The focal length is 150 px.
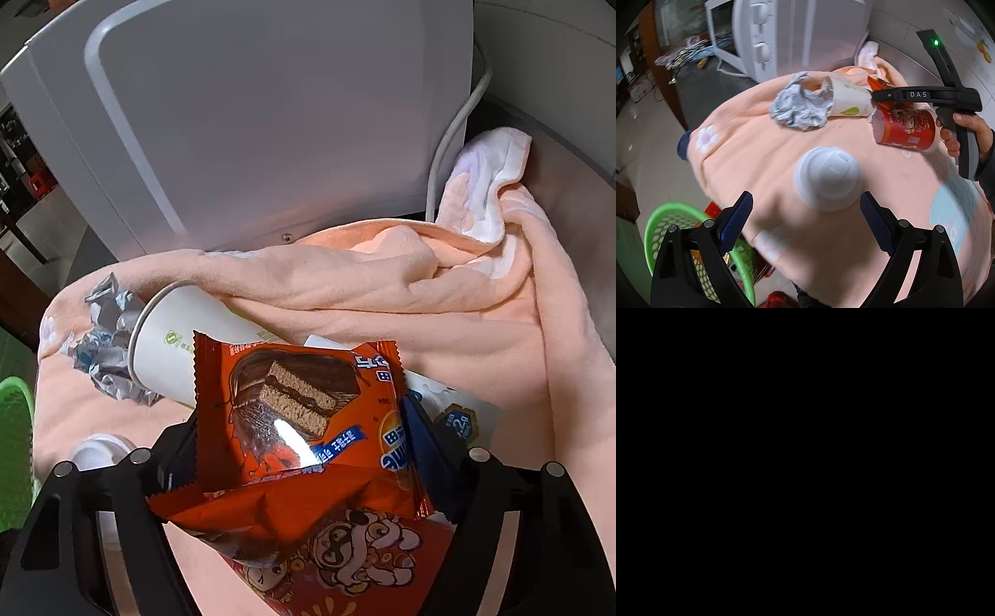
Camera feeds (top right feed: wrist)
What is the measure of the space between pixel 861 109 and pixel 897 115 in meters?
0.061

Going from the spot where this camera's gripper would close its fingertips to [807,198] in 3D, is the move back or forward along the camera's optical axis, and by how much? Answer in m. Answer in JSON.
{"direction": "forward", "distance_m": 0.037}

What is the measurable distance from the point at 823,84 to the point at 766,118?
117mm

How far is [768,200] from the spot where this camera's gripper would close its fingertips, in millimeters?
63

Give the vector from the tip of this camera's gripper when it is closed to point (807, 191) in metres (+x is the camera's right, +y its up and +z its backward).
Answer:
(0.000, -0.011, -0.038)

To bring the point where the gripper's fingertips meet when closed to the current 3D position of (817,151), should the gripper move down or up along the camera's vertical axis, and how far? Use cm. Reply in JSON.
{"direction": "up", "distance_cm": 3.6}

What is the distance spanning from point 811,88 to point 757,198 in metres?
0.205

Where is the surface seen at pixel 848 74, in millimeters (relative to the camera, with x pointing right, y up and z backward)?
(90, 169, -277)

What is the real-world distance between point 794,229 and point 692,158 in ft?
0.645

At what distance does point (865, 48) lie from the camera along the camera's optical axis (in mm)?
314

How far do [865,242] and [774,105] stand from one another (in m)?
0.231

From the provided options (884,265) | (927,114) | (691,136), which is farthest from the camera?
(691,136)

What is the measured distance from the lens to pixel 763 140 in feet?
0.681

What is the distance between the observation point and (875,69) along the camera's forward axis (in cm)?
33.1

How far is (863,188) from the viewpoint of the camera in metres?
0.186

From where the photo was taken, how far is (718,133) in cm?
19.4

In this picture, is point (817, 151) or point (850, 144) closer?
point (817, 151)

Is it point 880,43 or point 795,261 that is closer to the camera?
point 795,261

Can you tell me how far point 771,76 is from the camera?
0.733ft

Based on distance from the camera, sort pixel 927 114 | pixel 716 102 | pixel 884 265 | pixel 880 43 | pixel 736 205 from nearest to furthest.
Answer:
pixel 736 205, pixel 884 265, pixel 927 114, pixel 716 102, pixel 880 43

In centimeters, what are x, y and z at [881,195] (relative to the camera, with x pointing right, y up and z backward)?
(10.7, -6.0, -18.3)

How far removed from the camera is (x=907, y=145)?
20.2cm

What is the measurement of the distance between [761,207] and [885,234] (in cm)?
14.0

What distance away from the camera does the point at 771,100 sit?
228mm

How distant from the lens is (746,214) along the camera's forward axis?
0.307 feet

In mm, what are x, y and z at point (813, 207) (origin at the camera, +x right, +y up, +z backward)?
(8, -65, -167)
